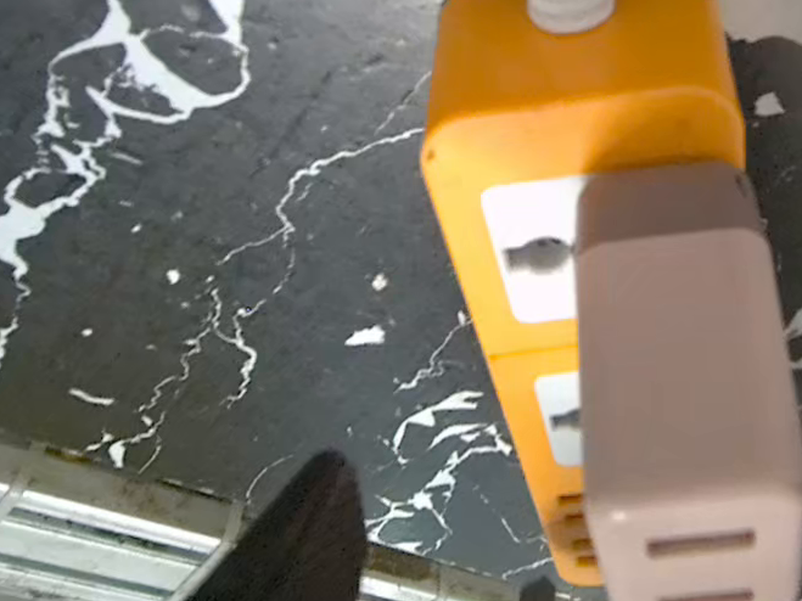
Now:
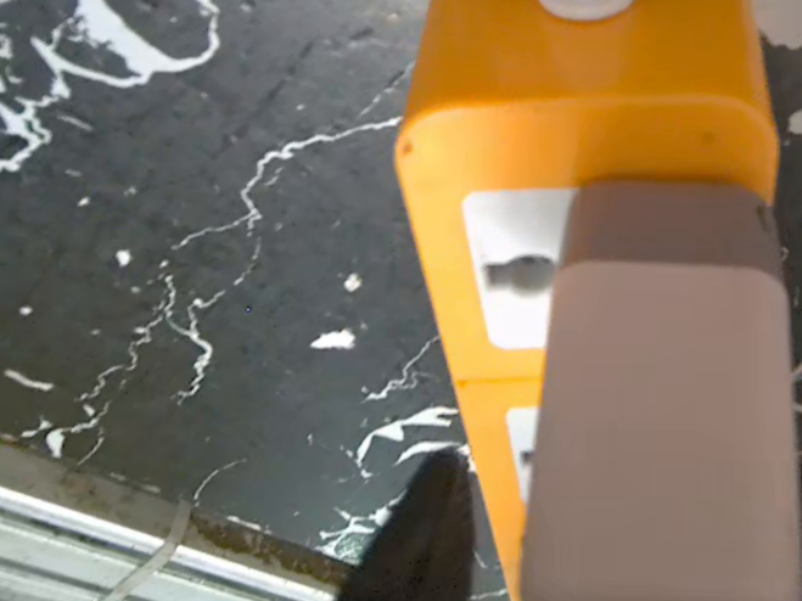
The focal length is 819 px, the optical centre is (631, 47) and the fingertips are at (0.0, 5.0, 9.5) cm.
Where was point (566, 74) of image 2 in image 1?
[559, 80]
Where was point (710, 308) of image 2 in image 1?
[706, 264]
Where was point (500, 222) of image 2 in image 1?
[514, 211]
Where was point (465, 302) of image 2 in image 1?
[490, 285]
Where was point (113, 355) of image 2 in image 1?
[167, 367]
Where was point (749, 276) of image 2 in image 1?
[736, 235]
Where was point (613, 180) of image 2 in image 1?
[609, 167]
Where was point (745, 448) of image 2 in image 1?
[750, 371]
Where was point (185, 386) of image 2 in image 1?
[233, 391]
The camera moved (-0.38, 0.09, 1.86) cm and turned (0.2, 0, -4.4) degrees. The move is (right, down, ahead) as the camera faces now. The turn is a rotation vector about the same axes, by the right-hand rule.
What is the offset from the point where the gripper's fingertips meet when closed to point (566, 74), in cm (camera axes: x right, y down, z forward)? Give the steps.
Match in image 1: (559, 80)
Lens distortion: small
Without the rotation = (559, 80) rotated by (-0.2, 0, 4.4) degrees = (557, 77)
Disparity in x = 557 - 566 = -9 px, too small to triangulate
Depth by eye: about 10.1 cm
Right of the camera = (x - centre x) * depth / focal length = (566 - 631) * 10.1 / 819 = -0.8 cm
Down from the camera = (y - centre y) * depth / focal length = (74 - 47) * 10.1 / 819 = 0.3 cm
From the fingertips = (right, down, depth) - fingertips = (-0.8, 0.3, 10.1) - (0.0, 5.0, 9.5) = (-0.8, -4.7, 0.6) cm
Between the fingers? no
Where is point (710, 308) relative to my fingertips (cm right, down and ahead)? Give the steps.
Match in image 1: (706, 264)
Lens distortion: small
Without the rotation = (706, 264) rotated by (-0.2, 0, 4.4) degrees = (689, 272)
Disparity in y = 272 - 308 = -36 px
Pixels from centre = 272 - 47 = 225 px
Depth = (focal length * move down - pixels from centre * move ahead) / disparity = (819 * 0.09 - 225 * 1.86) / (-36) = (73.71 - 418.5) / (-36) = -344.79 / (-36) = 9.6 cm
Right of the camera = (x - centre x) * depth / focal length = (710 - 631) * 9.6 / 819 = 0.9 cm
Down from the camera = (y - centre y) * depth / focal length = (308 - 47) * 9.6 / 819 = 3.1 cm
From the fingertips = (right, down, depth) - fingertips = (0.9, 3.1, 9.6) - (0.0, 5.0, 9.5) = (0.9, -1.9, 0.1) cm
Between the fingers? no
